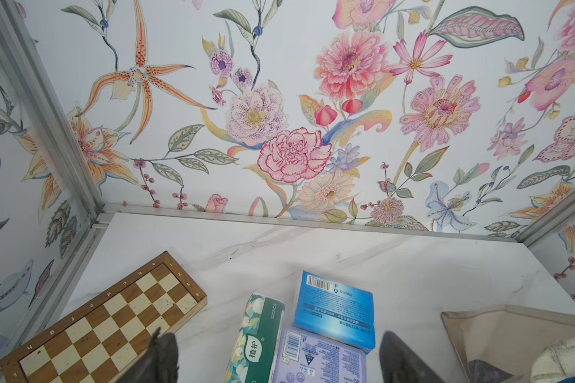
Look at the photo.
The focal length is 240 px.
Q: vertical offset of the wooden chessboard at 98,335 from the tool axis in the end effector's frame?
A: 222 millimeters down
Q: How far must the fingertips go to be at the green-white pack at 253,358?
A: 253 millimeters
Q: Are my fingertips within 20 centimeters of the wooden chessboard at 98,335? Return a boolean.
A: false
